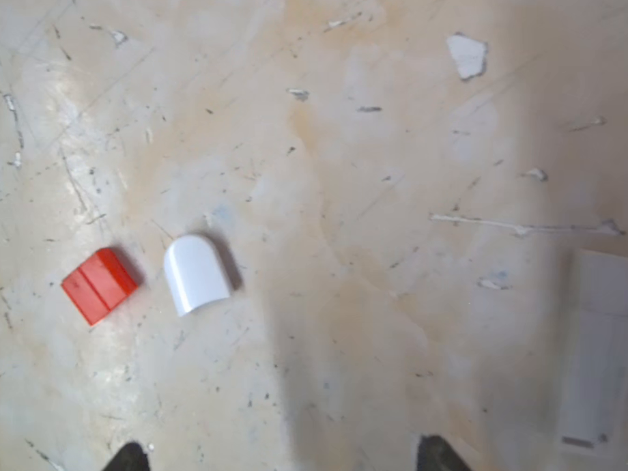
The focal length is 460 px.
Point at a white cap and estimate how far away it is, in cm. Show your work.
Position in the image: (198, 274)
Edge pixels: (167, 280), (224, 260)
Span in the image = sqrt((224 - 167)^2 + (280 - 260)^2) = 60 px
True span ≈ 1.8 cm
Distance = focal length * true span / span in the image = 460 * 1.8 / 60 = 13.8 cm
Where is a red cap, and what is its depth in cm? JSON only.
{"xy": [100, 284], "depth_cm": 14.0}
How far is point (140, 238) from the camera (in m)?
0.15
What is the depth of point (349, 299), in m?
0.14
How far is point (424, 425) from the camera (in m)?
0.14
